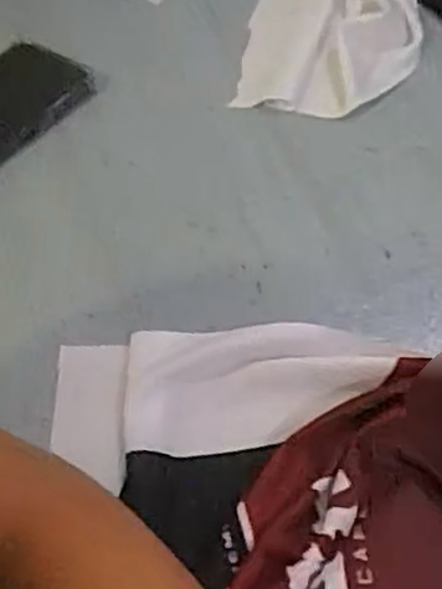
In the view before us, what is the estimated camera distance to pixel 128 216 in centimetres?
54.6

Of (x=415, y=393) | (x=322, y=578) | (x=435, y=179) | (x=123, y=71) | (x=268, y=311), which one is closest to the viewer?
(x=322, y=578)

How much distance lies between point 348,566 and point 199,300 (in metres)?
0.181

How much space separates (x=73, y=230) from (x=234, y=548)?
0.763 feet

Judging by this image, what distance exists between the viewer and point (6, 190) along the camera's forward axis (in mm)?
548

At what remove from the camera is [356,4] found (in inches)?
26.26

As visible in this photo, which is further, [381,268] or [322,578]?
[381,268]

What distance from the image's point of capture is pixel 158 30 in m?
0.693

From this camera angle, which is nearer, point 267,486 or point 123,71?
point 267,486

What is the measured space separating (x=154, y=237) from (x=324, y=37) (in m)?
0.228

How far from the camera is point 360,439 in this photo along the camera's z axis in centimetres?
43.5

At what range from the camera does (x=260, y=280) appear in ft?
1.712

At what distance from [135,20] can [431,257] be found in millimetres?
346

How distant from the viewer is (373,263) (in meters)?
0.518

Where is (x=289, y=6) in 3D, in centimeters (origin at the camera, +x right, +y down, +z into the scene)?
(5.7, -23.9, 68.1)

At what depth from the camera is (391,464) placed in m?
0.427

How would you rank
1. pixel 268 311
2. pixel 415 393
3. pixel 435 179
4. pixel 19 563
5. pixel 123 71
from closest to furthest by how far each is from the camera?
pixel 19 563, pixel 415 393, pixel 268 311, pixel 435 179, pixel 123 71

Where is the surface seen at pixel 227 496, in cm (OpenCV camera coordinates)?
(0.3, 10.2, 42.6)

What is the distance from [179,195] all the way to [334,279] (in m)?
0.121

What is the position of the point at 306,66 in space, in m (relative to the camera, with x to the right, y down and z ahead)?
(0.065, -0.174, 0.626)

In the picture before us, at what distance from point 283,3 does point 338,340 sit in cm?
34.7

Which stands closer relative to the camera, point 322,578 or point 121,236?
point 322,578

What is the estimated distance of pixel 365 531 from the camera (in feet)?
1.359
